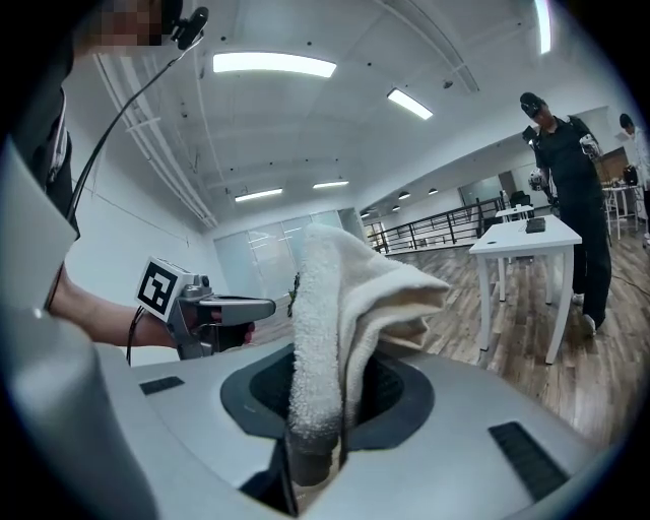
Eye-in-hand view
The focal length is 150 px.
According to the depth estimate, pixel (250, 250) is 4.40 meters from the camera.
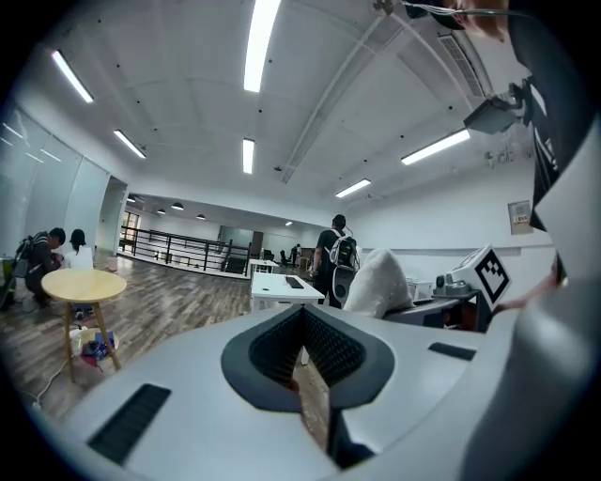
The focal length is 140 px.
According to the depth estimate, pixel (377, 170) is 3.18 meters from the camera.
